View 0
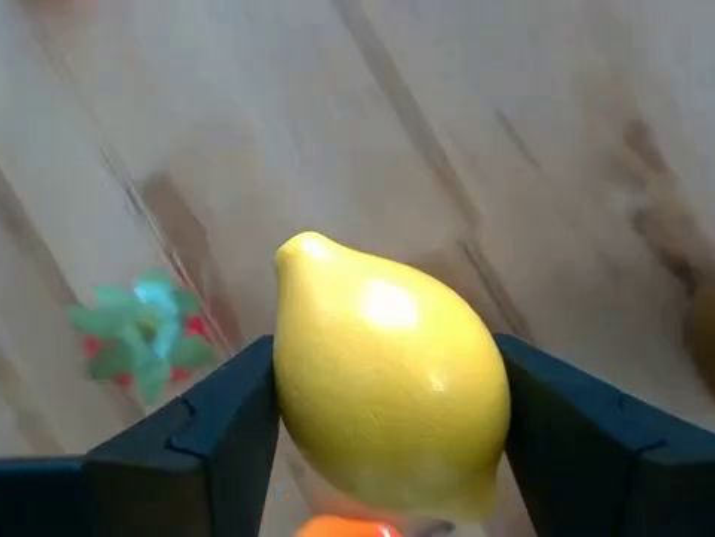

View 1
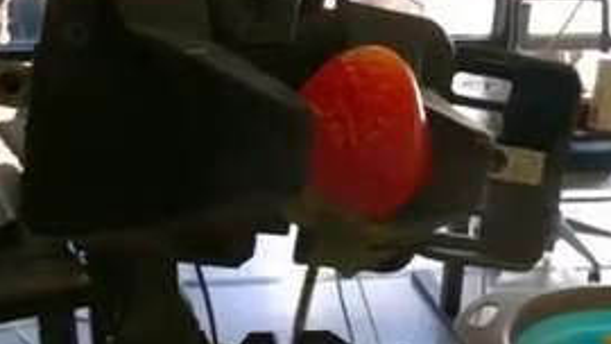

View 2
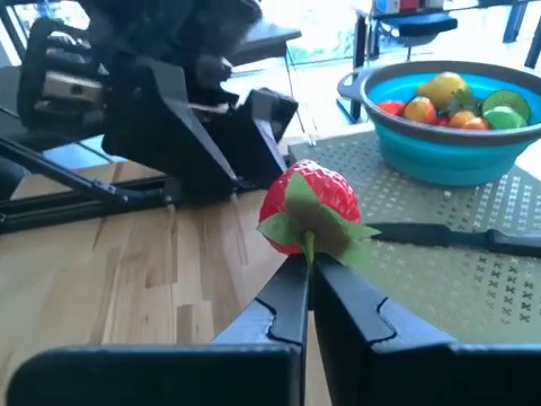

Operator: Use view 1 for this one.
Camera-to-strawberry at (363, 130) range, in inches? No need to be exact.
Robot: Approx. 5 in.
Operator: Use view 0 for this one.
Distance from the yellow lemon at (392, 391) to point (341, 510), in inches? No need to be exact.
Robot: Approx. 4 in.
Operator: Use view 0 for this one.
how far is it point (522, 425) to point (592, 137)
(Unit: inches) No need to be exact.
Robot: Approx. 3 in.
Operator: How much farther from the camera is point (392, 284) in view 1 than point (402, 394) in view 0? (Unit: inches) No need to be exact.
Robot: 116 in.
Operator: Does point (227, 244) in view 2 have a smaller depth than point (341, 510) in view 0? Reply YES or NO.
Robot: NO.
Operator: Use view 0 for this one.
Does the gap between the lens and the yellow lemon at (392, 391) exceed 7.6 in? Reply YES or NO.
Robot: NO.
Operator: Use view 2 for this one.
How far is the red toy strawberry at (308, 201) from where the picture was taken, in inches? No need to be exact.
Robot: Approx. 4 in.
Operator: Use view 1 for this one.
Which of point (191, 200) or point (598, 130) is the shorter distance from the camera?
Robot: Point (191, 200).
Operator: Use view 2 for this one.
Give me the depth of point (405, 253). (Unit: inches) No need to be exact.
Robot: Approx. 12 in.
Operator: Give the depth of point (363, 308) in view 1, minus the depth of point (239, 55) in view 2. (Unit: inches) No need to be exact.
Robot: 73 in.
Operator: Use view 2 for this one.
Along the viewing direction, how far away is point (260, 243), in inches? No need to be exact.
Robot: Approx. 21 in.
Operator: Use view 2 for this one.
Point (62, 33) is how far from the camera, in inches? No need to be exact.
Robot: Approx. 7 in.
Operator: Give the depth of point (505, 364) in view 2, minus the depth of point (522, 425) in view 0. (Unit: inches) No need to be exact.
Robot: -2 in.
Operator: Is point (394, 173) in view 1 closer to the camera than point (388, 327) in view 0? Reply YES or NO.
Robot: NO.
